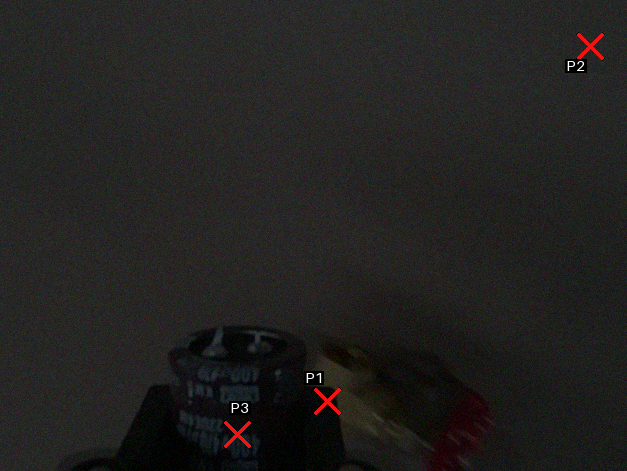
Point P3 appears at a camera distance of 13.0 cm.
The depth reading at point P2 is 24.4 cm.
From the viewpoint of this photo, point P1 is 15.4 cm away.
